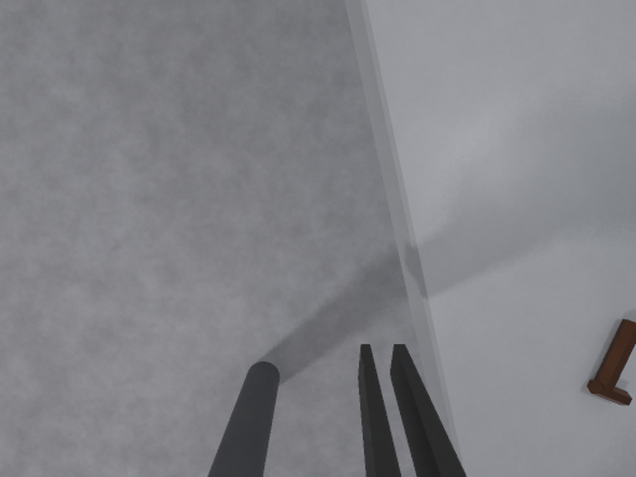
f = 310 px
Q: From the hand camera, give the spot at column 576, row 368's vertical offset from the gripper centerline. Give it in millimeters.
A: down 33
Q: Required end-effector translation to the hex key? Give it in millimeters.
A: right 120, down 27, forward 19
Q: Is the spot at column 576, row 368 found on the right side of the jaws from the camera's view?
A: Yes.
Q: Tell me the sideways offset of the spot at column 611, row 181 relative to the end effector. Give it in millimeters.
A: right 119
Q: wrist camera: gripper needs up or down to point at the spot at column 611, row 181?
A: up
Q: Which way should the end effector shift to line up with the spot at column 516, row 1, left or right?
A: right
